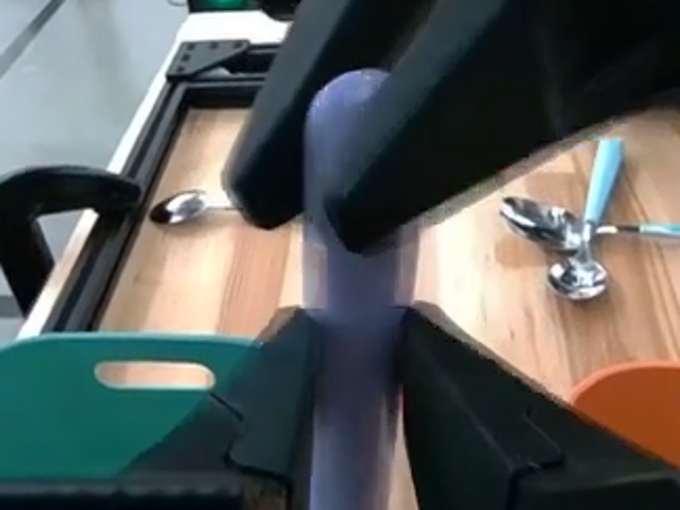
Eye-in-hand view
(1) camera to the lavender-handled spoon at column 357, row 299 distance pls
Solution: 10.0 centimeters.
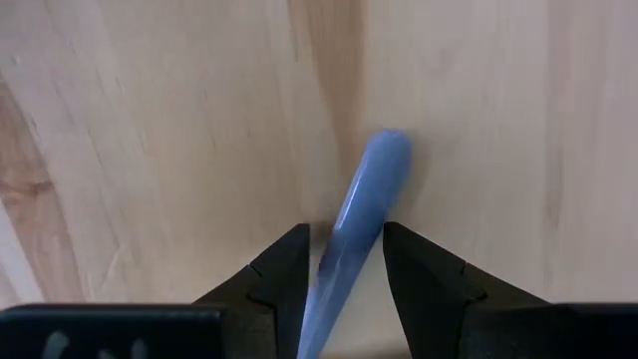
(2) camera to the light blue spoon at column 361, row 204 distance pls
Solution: 10.9 centimeters.
